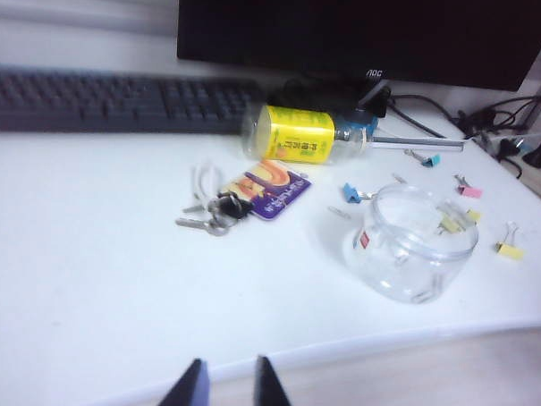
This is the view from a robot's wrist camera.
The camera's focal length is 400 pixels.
Of the box at <414, 247> and the yellow label at <301, 133>, which lies nearer to the camera? Answer: The box.
I'd like to know which is nearer the camera: the keyboard at <105, 103> or the surface at <114, 226>. Answer: The surface at <114, 226>.
How far from the camera would you say the surface at <286, 19> is? Answer in centimeters. Answer: 50.2 centimeters.
Can you estimate how far the box at <414, 247> is from the keyboard at <105, 103>? Answer in centimeters. Answer: 38.8 centimeters.
What is the depth separation between the surface at <457, 364> and the surface at <251, 91>, the farther of the two? Answer in centimeters. Answer: 19.7 centimeters.
Which of the surface at <323, 403> and the surface at <188, 342> is the camera farther from? Answer: The surface at <323, 403>.
From this vantage point, how far off is the surface at <11, 369>? Answer in centimeters. Answer: 26.0 centimeters.
